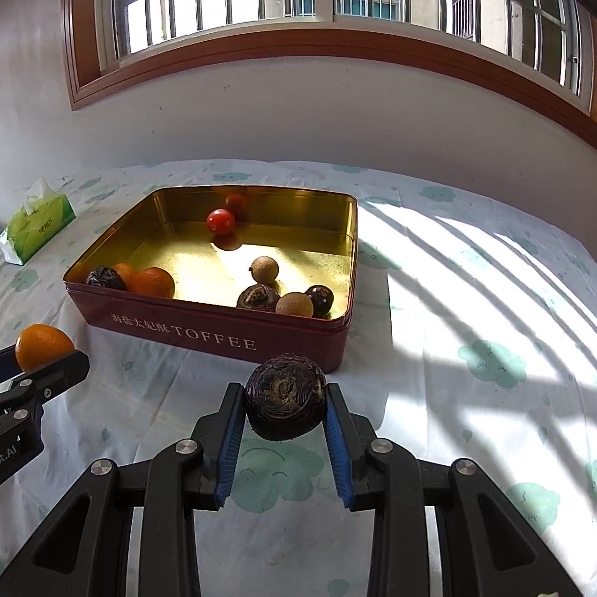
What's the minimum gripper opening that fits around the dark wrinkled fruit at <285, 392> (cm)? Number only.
3.1

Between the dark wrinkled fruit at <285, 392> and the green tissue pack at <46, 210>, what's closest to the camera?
dark wrinkled fruit

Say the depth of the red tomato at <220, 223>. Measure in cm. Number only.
28.8

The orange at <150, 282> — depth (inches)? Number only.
8.0

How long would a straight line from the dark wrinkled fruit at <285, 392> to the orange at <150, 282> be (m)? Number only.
0.150

